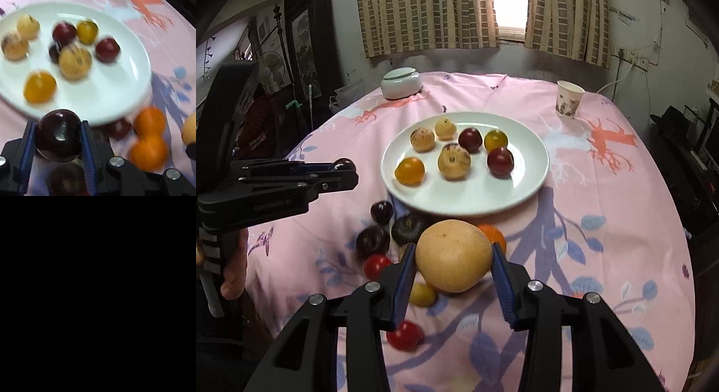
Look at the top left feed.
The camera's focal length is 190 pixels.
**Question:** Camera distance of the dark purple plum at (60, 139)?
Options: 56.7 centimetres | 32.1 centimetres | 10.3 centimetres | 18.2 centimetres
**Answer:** 10.3 centimetres

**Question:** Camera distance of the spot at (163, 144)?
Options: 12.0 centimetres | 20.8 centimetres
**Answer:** 20.8 centimetres

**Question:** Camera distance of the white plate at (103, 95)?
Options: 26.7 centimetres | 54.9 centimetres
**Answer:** 26.7 centimetres

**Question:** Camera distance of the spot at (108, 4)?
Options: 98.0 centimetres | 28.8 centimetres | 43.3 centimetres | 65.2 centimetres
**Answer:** 43.3 centimetres

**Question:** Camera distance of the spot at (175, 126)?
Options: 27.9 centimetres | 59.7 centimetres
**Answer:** 27.9 centimetres

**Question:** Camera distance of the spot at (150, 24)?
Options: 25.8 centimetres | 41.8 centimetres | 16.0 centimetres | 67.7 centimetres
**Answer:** 41.8 centimetres

